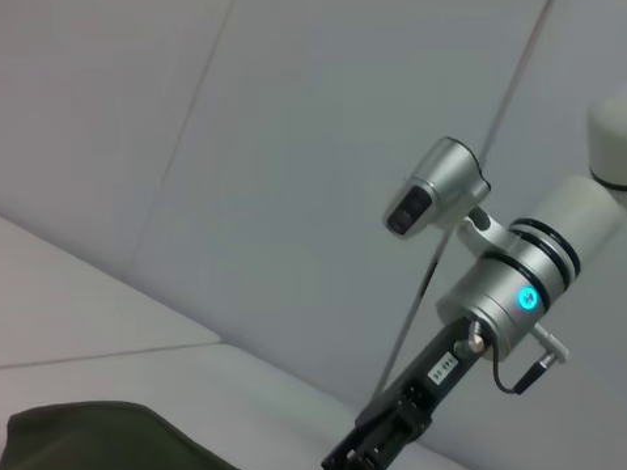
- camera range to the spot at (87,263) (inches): 42.2
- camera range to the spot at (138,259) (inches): 41.6
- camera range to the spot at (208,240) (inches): 40.2
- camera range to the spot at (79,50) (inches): 43.2
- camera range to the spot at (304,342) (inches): 38.0
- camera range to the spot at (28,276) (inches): 35.2
